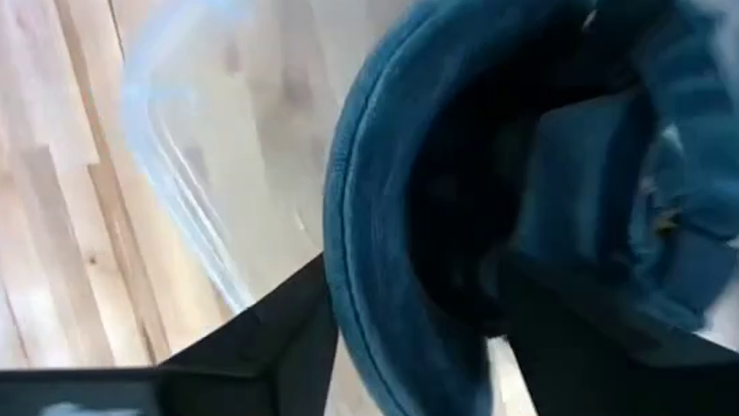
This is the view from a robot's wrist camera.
Seen from the camera, pixel (116,262) lies at a depth of 13.7 in.
Seen from the camera, pixel (78,23) lies at a depth of 12.2 in.
Seen from the camera, pixel (210,115) lies at a depth of 11.7 in.
Seen from the camera, pixel (357,44) lies at a depth of 10.3 in.
Seen from the camera, pixel (67,311) lies at a depth of 14.7 in.
Seen from the camera, pixel (150,306) lies at a depth of 13.8 in.
The camera is separated from pixel (627,412) by 2.4 in.
